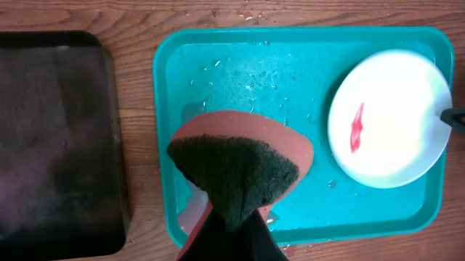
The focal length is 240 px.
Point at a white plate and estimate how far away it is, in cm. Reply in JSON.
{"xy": [389, 119], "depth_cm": 34.1}
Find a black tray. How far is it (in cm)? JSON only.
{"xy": [50, 138], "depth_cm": 30.3}
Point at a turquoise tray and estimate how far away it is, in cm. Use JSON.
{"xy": [253, 65], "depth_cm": 31.7}
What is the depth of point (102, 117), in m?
0.306
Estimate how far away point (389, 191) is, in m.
0.362
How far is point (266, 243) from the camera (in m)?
0.063
